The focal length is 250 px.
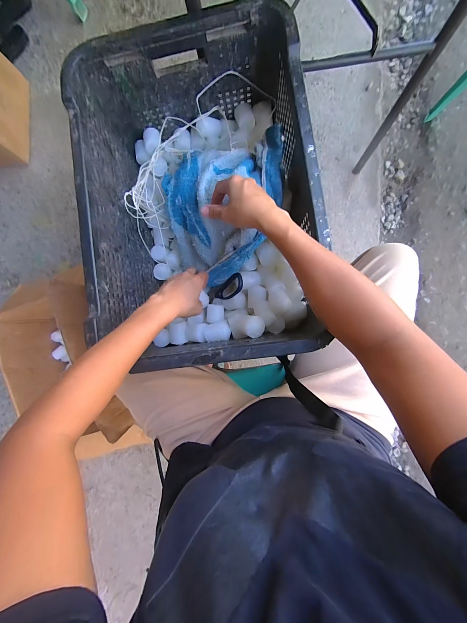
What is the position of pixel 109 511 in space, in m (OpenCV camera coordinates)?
(-0.504, 0.812, 1.036)

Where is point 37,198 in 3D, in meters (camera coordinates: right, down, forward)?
(-0.819, -0.473, 1.066)

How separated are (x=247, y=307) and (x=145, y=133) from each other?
44.4 cm

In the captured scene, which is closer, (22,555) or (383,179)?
(22,555)

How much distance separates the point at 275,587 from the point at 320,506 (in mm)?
62

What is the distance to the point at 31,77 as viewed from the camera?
3.506 feet

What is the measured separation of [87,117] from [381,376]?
0.589 m

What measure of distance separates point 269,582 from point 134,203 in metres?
0.592

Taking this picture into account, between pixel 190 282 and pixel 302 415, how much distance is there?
0.280 metres

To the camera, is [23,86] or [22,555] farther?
[23,86]

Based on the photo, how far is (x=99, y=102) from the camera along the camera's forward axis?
467 millimetres

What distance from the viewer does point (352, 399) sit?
417mm

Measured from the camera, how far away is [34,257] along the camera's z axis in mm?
1073

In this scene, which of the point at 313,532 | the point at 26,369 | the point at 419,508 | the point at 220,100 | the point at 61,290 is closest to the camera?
the point at 419,508

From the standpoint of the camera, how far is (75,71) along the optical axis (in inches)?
16.07

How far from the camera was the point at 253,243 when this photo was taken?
0.457m

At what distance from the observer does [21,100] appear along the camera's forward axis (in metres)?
1.032

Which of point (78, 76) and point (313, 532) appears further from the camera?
point (78, 76)

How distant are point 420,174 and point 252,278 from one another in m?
0.861

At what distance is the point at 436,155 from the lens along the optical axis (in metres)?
0.916

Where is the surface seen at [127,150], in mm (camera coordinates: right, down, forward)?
(-234, -354, 563)

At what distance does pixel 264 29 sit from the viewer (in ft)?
1.318

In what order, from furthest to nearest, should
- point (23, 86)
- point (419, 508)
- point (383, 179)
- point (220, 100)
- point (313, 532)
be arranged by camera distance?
point (23, 86) → point (383, 179) → point (220, 100) → point (313, 532) → point (419, 508)
